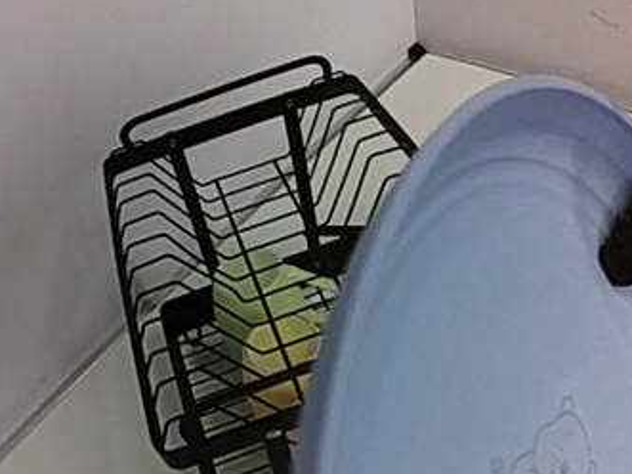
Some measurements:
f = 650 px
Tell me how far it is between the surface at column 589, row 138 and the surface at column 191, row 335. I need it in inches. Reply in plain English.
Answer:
Straight line: 21.0in.
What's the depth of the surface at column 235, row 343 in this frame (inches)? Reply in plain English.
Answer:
I'd say 21.2in.
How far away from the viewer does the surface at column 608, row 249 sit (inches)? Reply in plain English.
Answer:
Roughly 7.1in.
